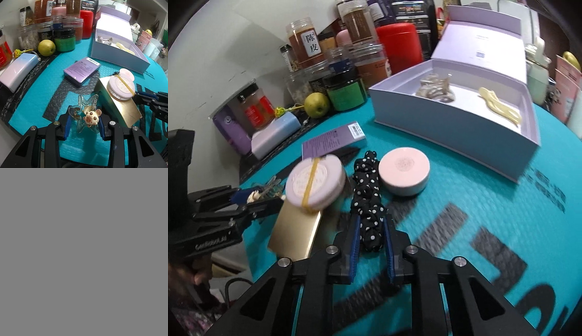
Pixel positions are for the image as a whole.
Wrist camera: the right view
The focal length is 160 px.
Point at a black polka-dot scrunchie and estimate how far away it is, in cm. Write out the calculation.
Position in the image: (367, 196)
Edge pixels: (351, 204), (381, 200)
Apparent span = √((381 − 351)² + (204 − 200)²) = 30 px
Physical span ≈ 2.5 cm
Distance from the camera = focal length × physical span / apparent span = 160 × 2.5 / 30 = 13.3 cm
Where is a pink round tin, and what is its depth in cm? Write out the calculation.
Position in the image: (404, 174)
Edge pixels: (378, 172), (429, 172)
Apparent span = 429 − 378 = 51 px
Physical span ≈ 4.8 cm
Distance from the camera = focal length × physical span / apparent span = 160 × 4.8 / 51 = 15.1 cm
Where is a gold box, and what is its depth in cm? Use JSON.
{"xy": [296, 232], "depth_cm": 11.0}
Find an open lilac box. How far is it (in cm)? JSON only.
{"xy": [450, 129], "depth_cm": 15.6}
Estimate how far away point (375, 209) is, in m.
0.126
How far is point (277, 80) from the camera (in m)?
0.309
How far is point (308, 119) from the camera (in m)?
0.321
